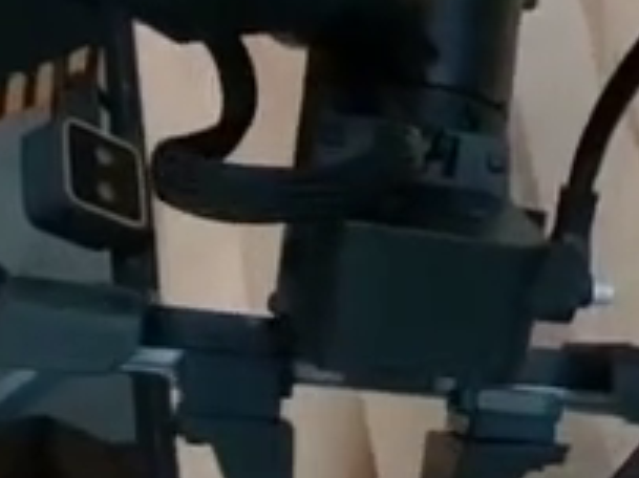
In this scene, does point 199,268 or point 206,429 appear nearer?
point 206,429

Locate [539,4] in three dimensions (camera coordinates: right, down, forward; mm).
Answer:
(95, -102, 439)

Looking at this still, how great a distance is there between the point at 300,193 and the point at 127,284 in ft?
0.943

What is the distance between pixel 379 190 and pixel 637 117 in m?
0.202

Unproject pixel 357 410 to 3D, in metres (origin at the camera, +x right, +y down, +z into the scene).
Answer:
(0.016, 0.071, 0.426)

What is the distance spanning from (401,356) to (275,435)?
54mm

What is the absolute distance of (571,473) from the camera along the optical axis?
369mm

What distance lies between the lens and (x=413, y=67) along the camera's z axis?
10.06 inches

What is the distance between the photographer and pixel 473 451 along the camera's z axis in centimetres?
25.4

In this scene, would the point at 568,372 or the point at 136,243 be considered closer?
the point at 568,372

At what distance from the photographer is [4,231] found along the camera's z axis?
6.048ft

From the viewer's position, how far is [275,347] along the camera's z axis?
26.3 centimetres

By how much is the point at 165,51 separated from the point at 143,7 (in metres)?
0.328

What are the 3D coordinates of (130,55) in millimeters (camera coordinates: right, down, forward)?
(-89, -91, 556)

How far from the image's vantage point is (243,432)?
0.260 metres

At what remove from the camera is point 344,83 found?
0.258m

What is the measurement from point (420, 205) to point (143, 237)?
295 mm

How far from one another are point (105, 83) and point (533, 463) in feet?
1.208

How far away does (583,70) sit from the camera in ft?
1.369

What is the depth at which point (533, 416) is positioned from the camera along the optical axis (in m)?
0.254
